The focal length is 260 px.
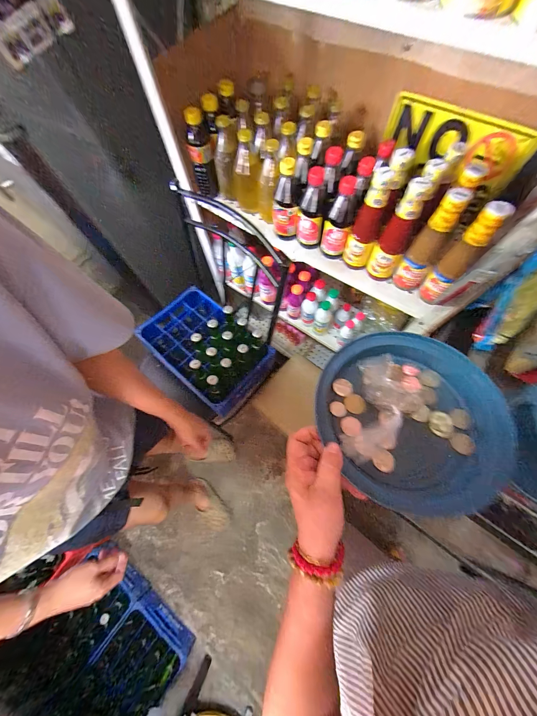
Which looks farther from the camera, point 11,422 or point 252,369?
point 252,369

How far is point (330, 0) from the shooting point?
0.889 feet

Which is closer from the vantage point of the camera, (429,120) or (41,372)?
(41,372)

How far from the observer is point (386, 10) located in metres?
0.272

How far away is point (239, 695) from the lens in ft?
3.136

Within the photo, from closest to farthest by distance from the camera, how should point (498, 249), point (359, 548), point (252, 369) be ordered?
point (498, 249)
point (359, 548)
point (252, 369)

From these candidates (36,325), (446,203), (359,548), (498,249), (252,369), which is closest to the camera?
(36,325)

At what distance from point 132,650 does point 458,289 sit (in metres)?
1.478

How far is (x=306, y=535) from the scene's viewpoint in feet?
0.831

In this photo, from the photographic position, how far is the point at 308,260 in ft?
2.101

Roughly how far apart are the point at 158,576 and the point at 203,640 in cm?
29.3

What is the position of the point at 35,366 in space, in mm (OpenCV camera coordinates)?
(-216, 8, 237)

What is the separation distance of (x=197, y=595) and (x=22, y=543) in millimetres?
1106

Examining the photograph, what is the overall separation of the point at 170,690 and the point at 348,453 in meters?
1.375

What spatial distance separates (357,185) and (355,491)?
0.538 m

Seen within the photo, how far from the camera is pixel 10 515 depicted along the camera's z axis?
27.2 cm

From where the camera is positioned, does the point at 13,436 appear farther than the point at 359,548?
No

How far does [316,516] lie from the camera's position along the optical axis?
24.7cm

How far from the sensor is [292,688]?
248mm

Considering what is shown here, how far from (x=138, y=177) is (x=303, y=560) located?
2.966ft

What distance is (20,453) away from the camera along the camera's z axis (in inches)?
9.56

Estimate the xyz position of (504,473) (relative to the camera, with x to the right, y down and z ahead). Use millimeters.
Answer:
(264, 130, 286)

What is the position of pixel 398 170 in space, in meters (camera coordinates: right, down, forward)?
(0.237, -0.341, 0.465)
